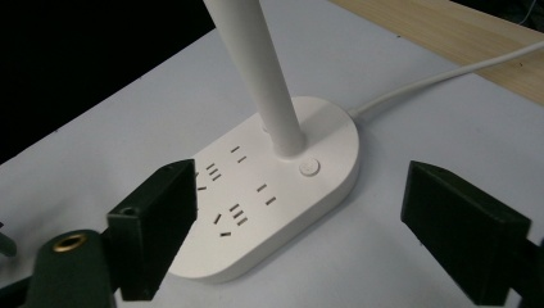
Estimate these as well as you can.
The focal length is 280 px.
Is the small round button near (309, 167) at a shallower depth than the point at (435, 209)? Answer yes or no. no
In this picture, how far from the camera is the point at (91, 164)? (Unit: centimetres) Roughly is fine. About 32 cm.
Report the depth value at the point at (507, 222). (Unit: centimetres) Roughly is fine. About 6 cm.
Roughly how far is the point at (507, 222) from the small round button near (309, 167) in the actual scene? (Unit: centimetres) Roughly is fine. approx 14 cm
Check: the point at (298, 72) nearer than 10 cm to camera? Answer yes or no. no
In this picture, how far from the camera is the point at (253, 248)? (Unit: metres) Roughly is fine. Roughly 0.18 m from the viewpoint.
